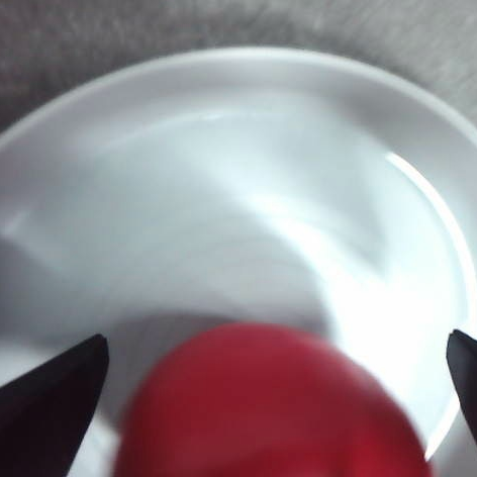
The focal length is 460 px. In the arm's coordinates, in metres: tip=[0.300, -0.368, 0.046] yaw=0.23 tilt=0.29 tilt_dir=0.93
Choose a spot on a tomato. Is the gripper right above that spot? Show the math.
Tomato: pixel (267, 406)
Where the gripper would land: (283, 345)
Error right in the picture ≈ -0.008 m
Error up in the picture ≈ -0.004 m
Picture right, in the arm's axes = (cos(yaw), sin(yaw)) = (cos(0.23), sin(0.23)) = (0.974, 0.228)
Picture up, in the arm's axes = (-sin(yaw), cos(yaw)) = (-0.228, 0.974)
Move = error right × picture right + error up × picture up = -0.008 × (0.974, 0.228) + (-0.004) × (-0.228, 0.974) = (-0.007, -0.006) m
Goal = tip + move = (0.300, -0.368) + (-0.007, -0.006) = (0.293, -0.374) m
Length of the move = √((-0.007)² + (-0.006)²) = 0.009 m
Lined up (within 0.02 m)? 0.009 < 0.02, so yes
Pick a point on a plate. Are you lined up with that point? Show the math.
Plate: pixel (252, 194)
Where the gripper would land: (283, 345)
Error right in the picture ≈ -0.005 m
Error up in the picture ≈ 0.040 m
Picture right, in the arm's axes = (cos(yaw), sin(yaw)) = (cos(0.23), sin(0.23)) = (0.974, 0.228)
Picture up, in the arm's axes = (-sin(yaw), cos(yaw)) = (-0.228, 0.974)
Move = error right × picture right + error up × picture up = -0.005 × (0.974, 0.228) + 0.040 × (-0.228, 0.974) = (-0.014, 0.038) m
Goal = tip + move = (0.300, -0.368) + (-0.014, 0.038) = (0.286, -0.330) m
Length of the move = √((-0.014)² + 0.038²) = 0.040 m
Lined up (within 0.02 m)? 0.040 ≥ 0.02, so no
